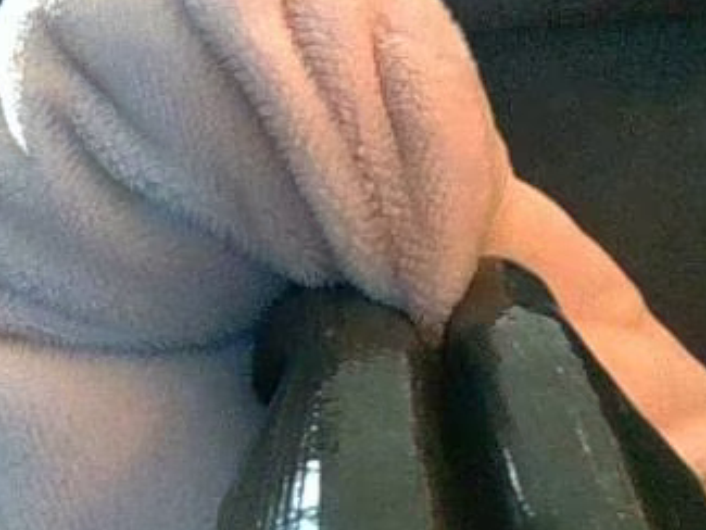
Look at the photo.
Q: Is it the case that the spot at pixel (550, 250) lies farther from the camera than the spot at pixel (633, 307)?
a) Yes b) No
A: b
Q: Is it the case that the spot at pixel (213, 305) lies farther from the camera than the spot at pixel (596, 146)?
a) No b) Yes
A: a
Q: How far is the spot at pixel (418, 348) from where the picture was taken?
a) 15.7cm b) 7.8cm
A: b
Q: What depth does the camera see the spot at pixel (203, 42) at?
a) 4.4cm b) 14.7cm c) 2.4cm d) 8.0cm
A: d
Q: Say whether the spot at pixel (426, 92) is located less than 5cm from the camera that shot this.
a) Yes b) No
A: b
